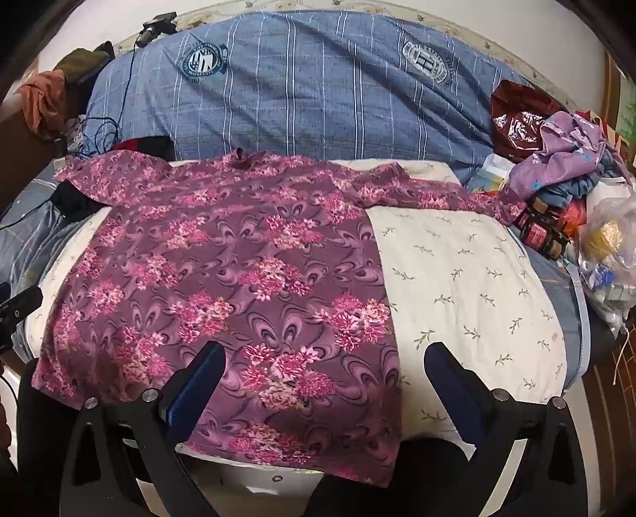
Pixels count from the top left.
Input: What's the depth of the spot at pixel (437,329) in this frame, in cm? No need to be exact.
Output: It's about 22cm away.
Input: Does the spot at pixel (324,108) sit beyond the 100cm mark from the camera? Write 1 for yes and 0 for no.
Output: 0
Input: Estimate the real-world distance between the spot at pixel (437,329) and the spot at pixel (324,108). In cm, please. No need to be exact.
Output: Around 47cm, point to point.
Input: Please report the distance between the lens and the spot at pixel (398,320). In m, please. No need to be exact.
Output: Somewhere near 0.22m.
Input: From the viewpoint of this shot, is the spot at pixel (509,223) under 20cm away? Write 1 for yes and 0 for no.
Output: 0
